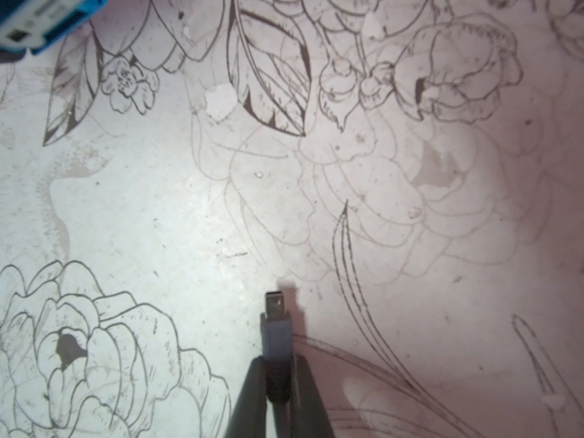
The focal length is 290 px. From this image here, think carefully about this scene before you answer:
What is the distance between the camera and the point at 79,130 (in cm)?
10.7

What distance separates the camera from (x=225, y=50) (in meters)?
0.095

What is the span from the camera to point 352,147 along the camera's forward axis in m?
0.090

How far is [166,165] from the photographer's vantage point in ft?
0.334

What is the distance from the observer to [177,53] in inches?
3.84

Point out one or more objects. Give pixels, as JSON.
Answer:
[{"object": "small cable plug", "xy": [275, 328]}]

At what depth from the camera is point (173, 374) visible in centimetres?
10.8

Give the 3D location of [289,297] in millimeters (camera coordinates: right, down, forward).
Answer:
(-1, 25, 97)

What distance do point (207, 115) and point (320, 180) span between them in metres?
0.044

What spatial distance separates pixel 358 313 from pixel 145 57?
4.38 inches

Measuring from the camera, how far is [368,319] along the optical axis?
0.306 ft

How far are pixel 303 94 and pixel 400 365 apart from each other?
0.086 m

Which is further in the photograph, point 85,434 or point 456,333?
point 85,434

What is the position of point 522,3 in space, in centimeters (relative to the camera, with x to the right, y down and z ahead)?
(6.2, -5.4, 7.9)

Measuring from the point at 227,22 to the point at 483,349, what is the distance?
0.124 meters

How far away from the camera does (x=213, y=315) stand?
4.05 inches

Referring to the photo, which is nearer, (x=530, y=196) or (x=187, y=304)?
(x=530, y=196)
